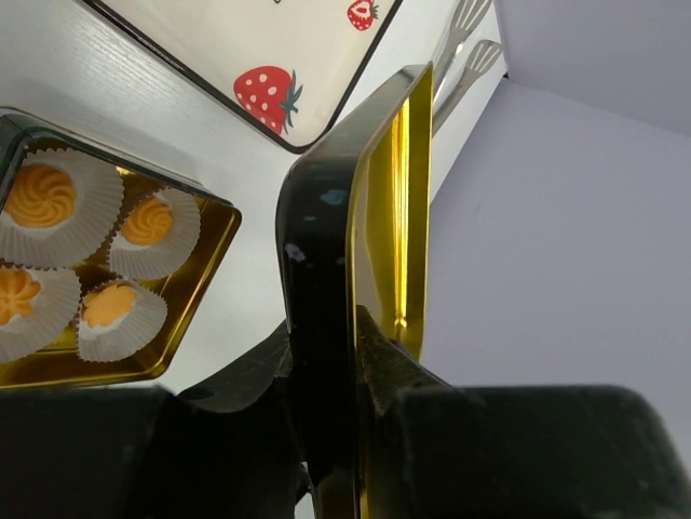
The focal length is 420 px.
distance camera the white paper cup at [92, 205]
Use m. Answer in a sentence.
The white paper cup at [92, 205] is at a depth of 0.293 m.
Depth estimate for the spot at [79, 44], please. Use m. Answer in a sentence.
The image puts the spot at [79, 44] at a depth of 0.255 m.
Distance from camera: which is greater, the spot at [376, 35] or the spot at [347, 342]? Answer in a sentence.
Seen from the camera, of the spot at [376, 35] and the spot at [347, 342] the further one is the spot at [376, 35].
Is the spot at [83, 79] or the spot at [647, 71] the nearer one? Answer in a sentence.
Comparing how far the spot at [83, 79] and the spot at [647, 71] are from the camera, the nearer is the spot at [83, 79].
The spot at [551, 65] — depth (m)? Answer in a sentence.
From the lens, the spot at [551, 65] is about 0.726 m away.
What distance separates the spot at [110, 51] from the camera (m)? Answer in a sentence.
The spot at [110, 51] has a depth from the camera of 0.269 m.
